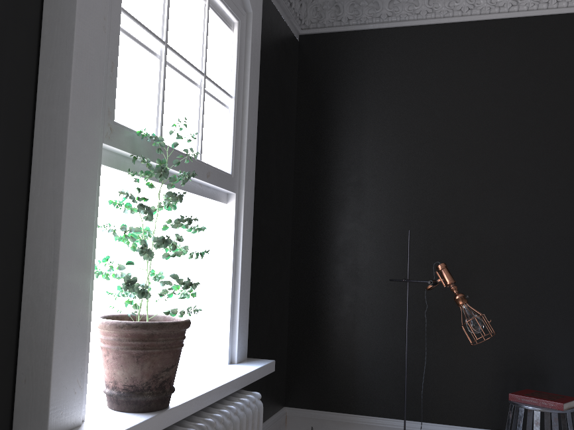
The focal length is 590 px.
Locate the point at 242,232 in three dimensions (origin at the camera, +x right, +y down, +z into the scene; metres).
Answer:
(-0.26, 0.10, 3.47)

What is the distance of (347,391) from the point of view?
4.75 metres

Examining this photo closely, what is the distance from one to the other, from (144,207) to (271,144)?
239 cm

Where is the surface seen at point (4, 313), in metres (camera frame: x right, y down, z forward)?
(-0.88, 0.31, 1.82)

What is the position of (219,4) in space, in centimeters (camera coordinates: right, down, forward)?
(-37, -115, 323)

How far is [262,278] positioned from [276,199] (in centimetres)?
66

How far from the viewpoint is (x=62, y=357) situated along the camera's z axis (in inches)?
73.7

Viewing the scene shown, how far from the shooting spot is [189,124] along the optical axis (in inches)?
114

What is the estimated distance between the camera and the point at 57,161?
1.89 m

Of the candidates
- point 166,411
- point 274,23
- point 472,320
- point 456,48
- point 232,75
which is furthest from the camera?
point 456,48

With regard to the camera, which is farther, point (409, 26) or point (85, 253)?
point (409, 26)

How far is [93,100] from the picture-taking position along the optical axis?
2022mm

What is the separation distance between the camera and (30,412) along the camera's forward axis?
72.0 inches

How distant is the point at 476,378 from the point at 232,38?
10.1 feet

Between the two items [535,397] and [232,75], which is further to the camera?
[535,397]

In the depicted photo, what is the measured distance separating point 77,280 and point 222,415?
1.07 meters

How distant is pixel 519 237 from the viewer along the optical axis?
4.52 meters

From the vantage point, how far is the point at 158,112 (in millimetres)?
2585

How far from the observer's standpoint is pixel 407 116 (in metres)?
4.85

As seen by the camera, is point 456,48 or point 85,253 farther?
point 456,48

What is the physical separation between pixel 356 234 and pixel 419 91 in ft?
4.20

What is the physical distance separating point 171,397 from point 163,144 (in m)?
1.06

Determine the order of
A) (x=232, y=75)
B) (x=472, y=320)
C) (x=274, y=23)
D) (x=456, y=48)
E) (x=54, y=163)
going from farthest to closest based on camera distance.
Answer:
(x=456, y=48) → (x=274, y=23) → (x=472, y=320) → (x=232, y=75) → (x=54, y=163)
